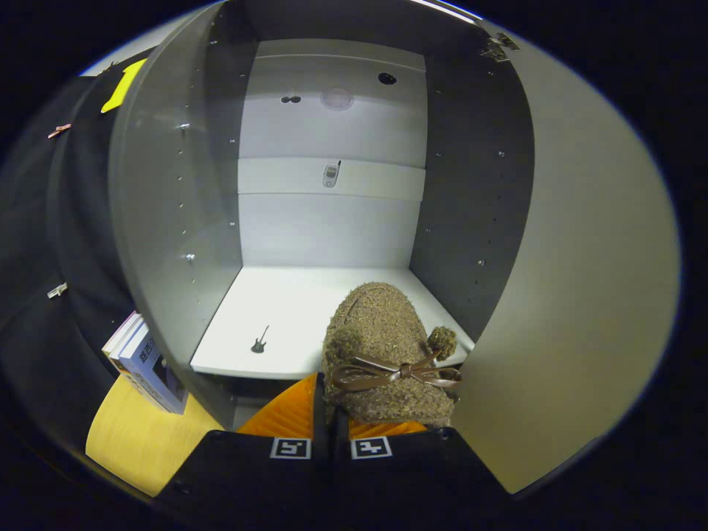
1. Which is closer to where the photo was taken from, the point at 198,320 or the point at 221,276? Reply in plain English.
Looking at the point at 198,320 and the point at 221,276, the camera sits closer to the point at 198,320.
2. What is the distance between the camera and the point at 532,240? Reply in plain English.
The estimated depth of the point at 532,240 from the camera is 18.6 centimetres.
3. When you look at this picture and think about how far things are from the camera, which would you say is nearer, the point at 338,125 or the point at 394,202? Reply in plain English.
For the point at 338,125 versus the point at 394,202, closer to the camera is the point at 338,125.
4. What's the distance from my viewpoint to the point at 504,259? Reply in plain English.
Looking through the camera, the point at 504,259 is about 23.7 centimetres away.
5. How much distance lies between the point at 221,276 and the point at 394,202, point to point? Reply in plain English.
The 3D distance between the point at 221,276 and the point at 394,202 comes to 33.7 centimetres.
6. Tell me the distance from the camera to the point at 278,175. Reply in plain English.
The depth of the point at 278,175 is 38.6 centimetres.
